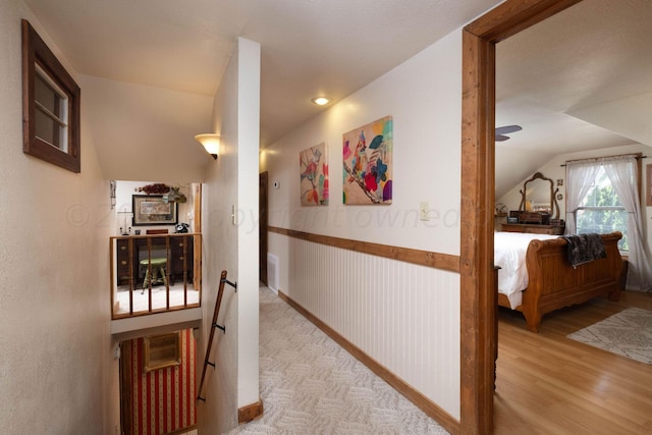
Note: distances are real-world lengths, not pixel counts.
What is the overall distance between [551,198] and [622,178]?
3.83 ft

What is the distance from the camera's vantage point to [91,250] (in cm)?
260

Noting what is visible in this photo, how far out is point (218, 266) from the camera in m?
2.58

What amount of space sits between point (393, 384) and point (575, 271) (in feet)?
9.81

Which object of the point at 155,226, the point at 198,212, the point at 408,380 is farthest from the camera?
the point at 155,226

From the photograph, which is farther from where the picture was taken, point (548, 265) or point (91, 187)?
point (548, 265)

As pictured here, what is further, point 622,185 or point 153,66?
point 622,185

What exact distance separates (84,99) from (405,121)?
8.81ft

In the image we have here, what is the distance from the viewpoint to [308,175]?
330 cm

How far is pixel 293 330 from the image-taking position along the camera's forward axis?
3070 mm

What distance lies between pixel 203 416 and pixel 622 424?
12.8 ft

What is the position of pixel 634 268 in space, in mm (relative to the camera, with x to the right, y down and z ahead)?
(5031, 832, 4727)

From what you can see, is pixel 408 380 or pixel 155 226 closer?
pixel 408 380

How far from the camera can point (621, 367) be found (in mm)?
2395

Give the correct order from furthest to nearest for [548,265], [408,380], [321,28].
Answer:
[548,265] → [408,380] → [321,28]

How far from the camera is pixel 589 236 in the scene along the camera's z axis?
12.0 ft

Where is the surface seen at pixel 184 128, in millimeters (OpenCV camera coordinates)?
(-1505, -945, 3088)

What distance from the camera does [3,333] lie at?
1.26m

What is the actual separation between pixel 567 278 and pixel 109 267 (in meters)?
5.45

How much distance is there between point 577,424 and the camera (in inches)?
69.1

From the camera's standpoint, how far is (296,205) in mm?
3658

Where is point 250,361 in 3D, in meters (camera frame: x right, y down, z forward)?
(-0.48, 0.92, 1.85)

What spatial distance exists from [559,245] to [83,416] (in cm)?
486
